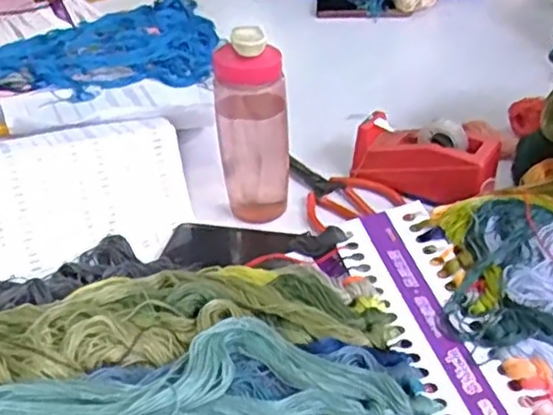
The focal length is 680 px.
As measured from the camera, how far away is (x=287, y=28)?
1.202 m

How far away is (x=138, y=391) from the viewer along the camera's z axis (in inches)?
16.52

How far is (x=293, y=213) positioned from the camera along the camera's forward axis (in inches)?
28.56

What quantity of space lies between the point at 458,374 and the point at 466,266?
102 mm

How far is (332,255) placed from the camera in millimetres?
566

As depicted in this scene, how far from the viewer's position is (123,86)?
98.3cm

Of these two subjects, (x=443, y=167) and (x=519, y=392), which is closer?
(x=519, y=392)

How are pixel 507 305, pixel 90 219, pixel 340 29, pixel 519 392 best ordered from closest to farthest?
1. pixel 519 392
2. pixel 507 305
3. pixel 90 219
4. pixel 340 29

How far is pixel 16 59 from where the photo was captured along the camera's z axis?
1031 mm

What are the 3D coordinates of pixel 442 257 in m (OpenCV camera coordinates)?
(0.133, 0.040, 0.542)

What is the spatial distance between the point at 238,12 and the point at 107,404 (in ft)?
3.121

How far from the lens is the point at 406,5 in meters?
1.159

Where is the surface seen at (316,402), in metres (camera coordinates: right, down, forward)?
(0.025, 0.124, 0.429)

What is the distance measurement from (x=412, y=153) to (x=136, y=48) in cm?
52.3

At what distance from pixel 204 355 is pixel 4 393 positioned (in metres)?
0.125

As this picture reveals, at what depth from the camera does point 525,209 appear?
56.4cm

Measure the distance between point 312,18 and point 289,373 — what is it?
88.1 centimetres

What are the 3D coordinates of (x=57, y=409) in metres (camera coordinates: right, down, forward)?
(-0.133, 0.123, 0.413)

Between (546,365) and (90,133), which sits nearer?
(546,365)

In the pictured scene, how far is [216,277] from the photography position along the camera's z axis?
1.748 feet

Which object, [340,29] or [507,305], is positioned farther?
[340,29]

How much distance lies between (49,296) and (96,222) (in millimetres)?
114

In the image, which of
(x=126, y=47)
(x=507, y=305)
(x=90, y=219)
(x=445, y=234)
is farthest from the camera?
(x=126, y=47)
